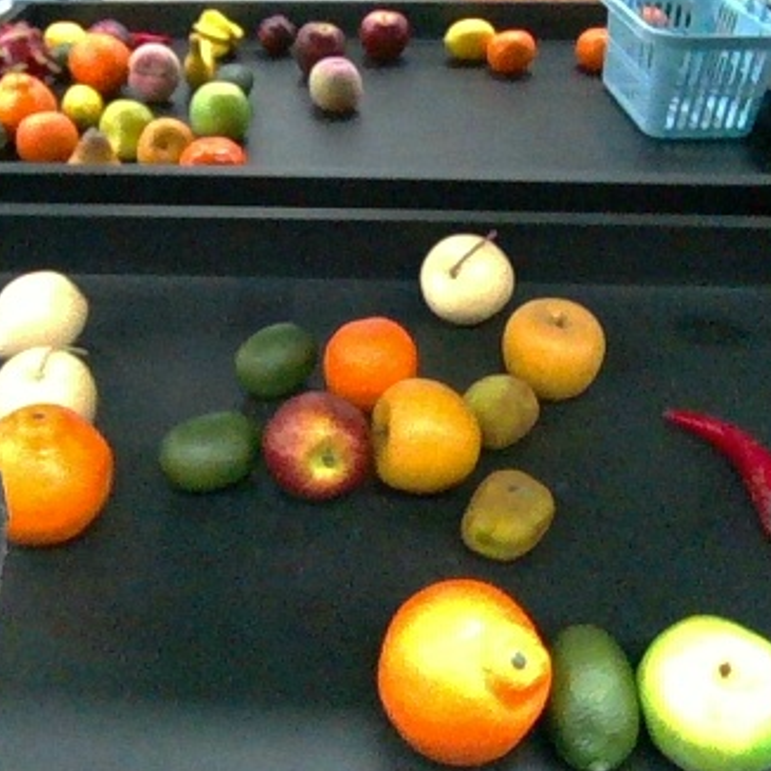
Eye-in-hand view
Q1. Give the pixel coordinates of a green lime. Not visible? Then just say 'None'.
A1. (206, 452)

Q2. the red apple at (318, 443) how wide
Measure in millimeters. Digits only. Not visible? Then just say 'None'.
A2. 80

